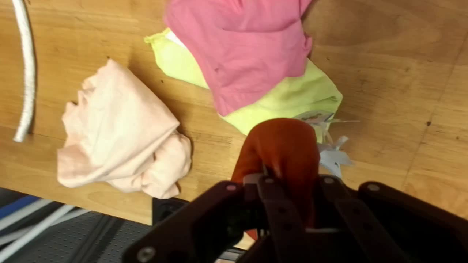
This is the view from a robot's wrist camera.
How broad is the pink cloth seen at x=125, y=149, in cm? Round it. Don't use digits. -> Twenty centimetres.
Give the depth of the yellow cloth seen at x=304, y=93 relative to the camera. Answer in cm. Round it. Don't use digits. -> Thirty-four centimetres.
